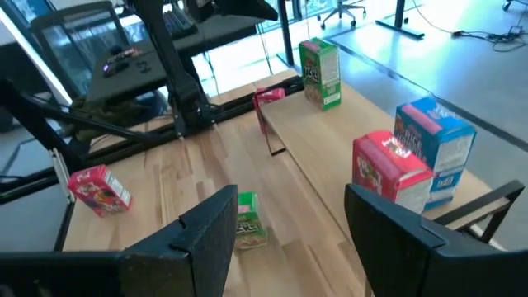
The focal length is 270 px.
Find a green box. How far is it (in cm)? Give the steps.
Pixel: (318, 52)
Opposite edges: (317, 38), (325, 109)
Apparent span = sqrt((325 - 317)**2 + (109 - 38)**2) = 71 px
True span ~ 13.2 cm
Distance = focal length * true span / apparent span = 270 * 13.2 / 71 = 50.2 cm
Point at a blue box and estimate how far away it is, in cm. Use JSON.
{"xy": [433, 132], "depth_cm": 26.4}
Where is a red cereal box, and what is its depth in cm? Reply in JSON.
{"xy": [261, 97], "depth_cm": 68.1}
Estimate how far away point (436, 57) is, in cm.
257.8
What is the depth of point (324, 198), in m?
0.382
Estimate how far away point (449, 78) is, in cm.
226.6
